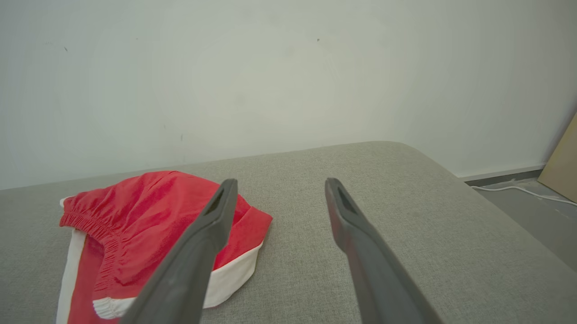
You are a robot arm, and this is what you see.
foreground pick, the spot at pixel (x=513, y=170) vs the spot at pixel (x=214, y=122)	spot at pixel (x=214, y=122)
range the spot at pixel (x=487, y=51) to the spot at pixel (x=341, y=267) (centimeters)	71
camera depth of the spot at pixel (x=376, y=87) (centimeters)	57
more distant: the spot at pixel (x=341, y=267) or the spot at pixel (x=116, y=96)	spot at pixel (x=116, y=96)
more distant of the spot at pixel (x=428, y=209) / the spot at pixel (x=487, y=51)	spot at pixel (x=487, y=51)
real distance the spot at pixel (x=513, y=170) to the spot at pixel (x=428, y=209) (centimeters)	83
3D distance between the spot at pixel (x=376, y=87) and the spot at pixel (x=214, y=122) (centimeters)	43
